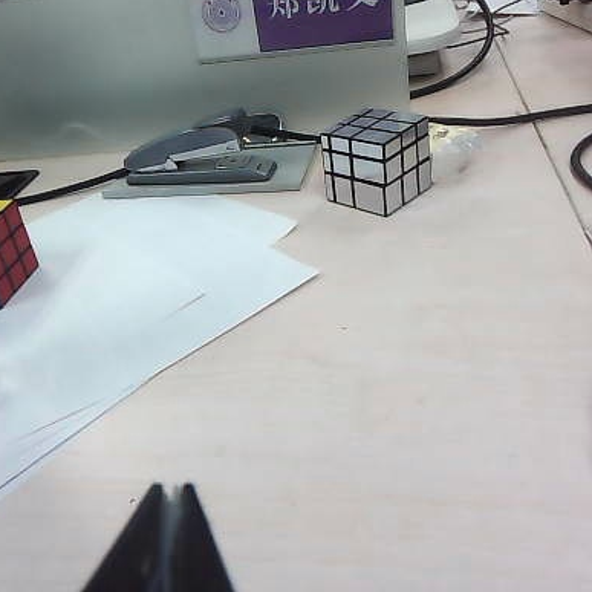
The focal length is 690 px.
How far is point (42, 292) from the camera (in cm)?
49.0
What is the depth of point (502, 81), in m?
0.705
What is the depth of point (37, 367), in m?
0.414
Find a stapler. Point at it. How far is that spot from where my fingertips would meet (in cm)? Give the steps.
Where the fingertips would meet: pixel (170, 493), depth ≈ 9.6 cm
Stapler: pixel (204, 155), depth ≈ 59.6 cm
Forward = object depth − fingertip depth = 59.6 − 9.6 = 50.0 cm
Right of the fingertips ≈ -1.8 cm
Down from the fingertips ≈ -9.5 cm
Distance = √(forward² + right² + down²) = √(50.0² + (-1.8)² + (-9.5)²) = 50.9 cm
